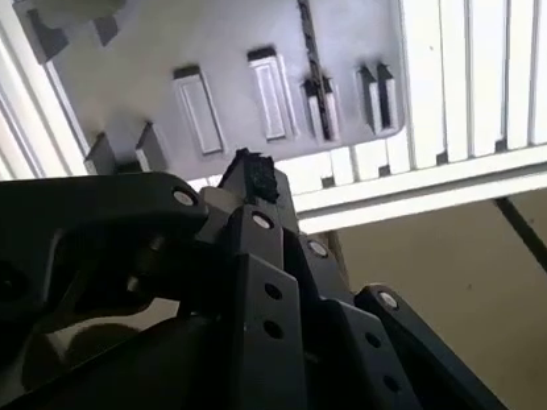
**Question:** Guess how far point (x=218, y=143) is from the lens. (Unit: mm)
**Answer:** Point (x=218, y=143) sits about 337 mm away.

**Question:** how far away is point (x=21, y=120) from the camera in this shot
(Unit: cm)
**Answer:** 33.7 cm.

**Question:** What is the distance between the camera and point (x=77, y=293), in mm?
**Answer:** Point (x=77, y=293) sits about 91 mm away.

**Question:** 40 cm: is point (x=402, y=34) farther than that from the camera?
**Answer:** no

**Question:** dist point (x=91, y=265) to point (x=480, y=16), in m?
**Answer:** Roughly 0.299 m in a straight line.

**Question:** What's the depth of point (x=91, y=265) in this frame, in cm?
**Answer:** 9.4 cm, roughly.

